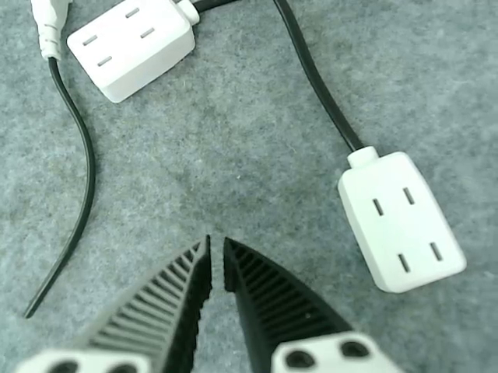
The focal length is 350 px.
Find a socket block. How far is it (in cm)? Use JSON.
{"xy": [401, 221], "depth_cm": 13.2}
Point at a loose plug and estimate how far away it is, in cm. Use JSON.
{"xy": [49, 23], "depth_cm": 17.5}
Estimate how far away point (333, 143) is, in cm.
16.6
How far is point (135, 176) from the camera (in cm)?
17.1
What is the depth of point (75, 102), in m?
0.182
